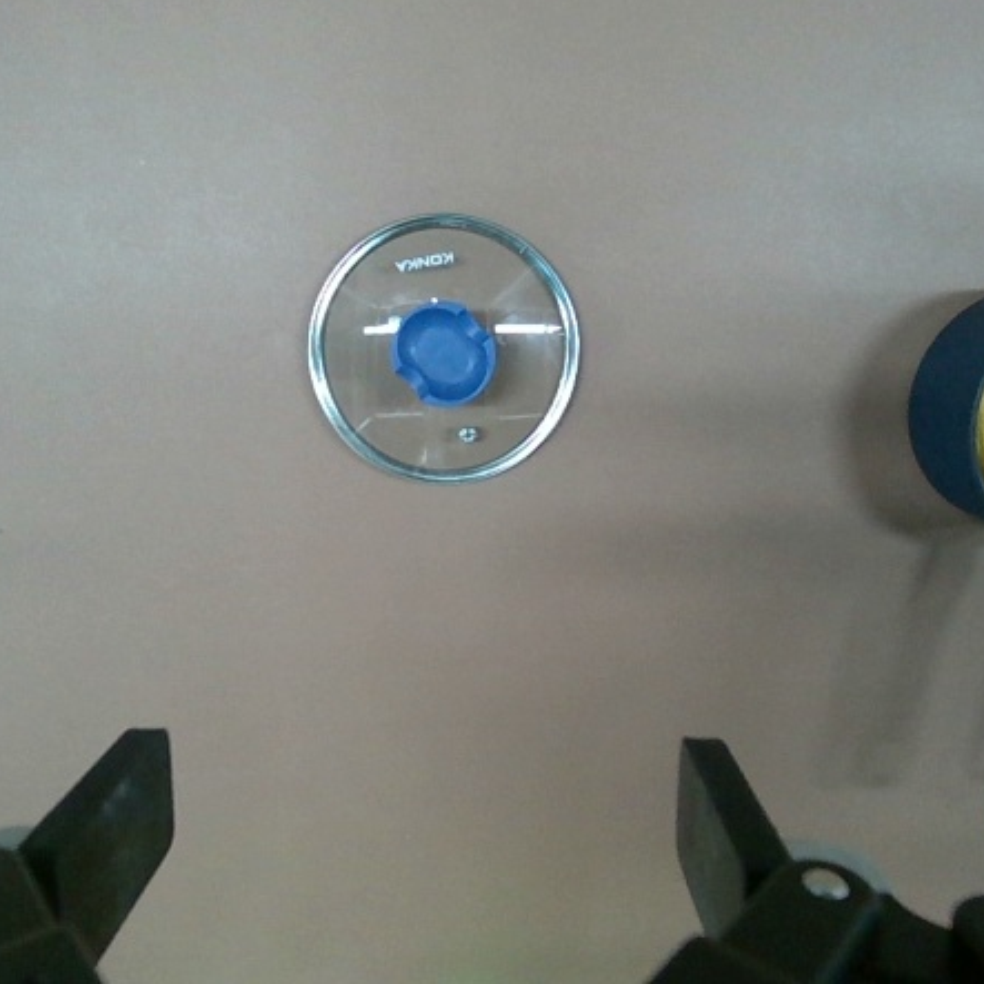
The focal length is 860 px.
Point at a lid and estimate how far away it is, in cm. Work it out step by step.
Pixel: (445, 352)
Opposite edges: (309, 347), (578, 347)
Size in pixels = 578 − 309 = 269 px
True size ≈ 17.3 cm
Distance from the camera = focal length × true size / size in pixels = 860 × 17.3 / 269 = 55.3 cm
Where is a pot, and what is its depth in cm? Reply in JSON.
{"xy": [951, 394], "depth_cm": 52.1}
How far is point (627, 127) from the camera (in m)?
0.540
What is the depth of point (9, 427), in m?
0.560
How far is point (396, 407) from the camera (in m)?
0.566
